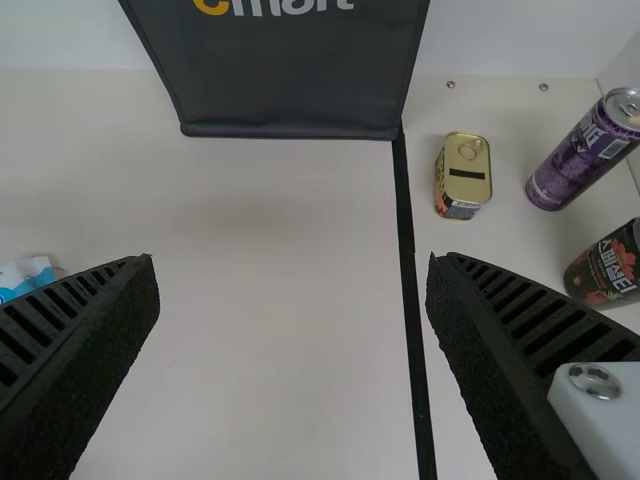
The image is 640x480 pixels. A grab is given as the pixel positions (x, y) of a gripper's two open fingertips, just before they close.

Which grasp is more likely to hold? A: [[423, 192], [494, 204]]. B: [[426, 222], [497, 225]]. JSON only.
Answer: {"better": "A", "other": "slips"}

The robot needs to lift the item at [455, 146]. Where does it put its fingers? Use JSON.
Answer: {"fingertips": [[423, 170], [492, 174]]}

